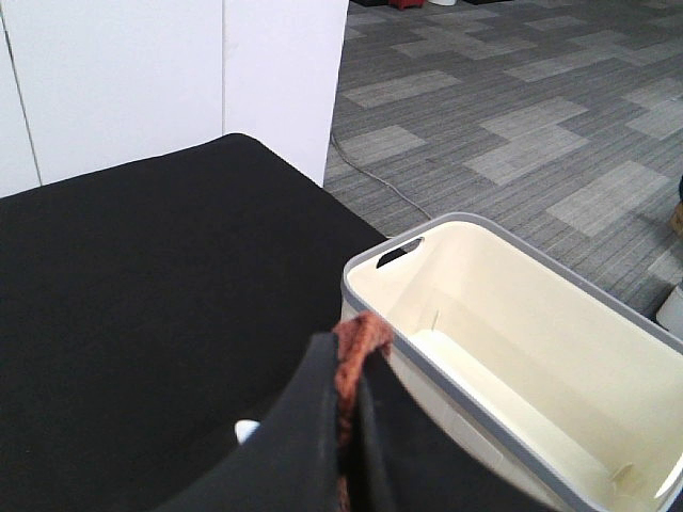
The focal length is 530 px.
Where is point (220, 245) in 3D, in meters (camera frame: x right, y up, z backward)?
(-0.207, -0.023, -0.916)

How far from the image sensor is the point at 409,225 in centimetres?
238.5

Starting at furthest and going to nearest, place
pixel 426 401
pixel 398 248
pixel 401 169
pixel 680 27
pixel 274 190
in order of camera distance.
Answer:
1. pixel 680 27
2. pixel 401 169
3. pixel 274 190
4. pixel 398 248
5. pixel 426 401

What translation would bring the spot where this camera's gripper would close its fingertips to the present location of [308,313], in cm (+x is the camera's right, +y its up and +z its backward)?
(-4.7, -9.2, -69.0)

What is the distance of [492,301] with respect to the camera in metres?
0.753

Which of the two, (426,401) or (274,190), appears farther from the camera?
(274,190)

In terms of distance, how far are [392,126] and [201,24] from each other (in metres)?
2.154

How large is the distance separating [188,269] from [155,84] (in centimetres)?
45.4

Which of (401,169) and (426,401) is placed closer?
(426,401)

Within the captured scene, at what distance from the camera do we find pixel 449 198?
2601 mm

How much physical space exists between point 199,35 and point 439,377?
2.950 feet

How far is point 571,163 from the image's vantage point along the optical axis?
9.971 ft

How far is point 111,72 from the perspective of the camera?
3.325 feet

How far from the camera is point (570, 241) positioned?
244.1cm

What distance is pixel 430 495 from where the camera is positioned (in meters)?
0.061

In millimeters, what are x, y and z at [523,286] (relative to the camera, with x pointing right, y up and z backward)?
(247, -72, -711)

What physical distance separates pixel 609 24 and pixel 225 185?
5.805 metres

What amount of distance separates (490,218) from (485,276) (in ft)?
6.045

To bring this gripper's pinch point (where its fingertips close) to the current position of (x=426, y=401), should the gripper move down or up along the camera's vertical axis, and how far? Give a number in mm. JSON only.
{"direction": "down", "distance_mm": 140}

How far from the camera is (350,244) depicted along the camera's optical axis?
964 mm

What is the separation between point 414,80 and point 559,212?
63.29 inches

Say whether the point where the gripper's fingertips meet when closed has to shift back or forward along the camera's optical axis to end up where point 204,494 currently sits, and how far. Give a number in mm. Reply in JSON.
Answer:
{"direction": "back", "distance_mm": 59}

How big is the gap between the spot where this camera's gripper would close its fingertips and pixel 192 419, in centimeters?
58.6

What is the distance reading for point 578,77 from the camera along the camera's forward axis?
164.85 inches

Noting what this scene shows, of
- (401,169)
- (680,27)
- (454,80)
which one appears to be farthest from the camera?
(680,27)

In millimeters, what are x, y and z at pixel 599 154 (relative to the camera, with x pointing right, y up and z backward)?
(1553, 471, -3178)

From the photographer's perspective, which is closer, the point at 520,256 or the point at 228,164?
the point at 520,256
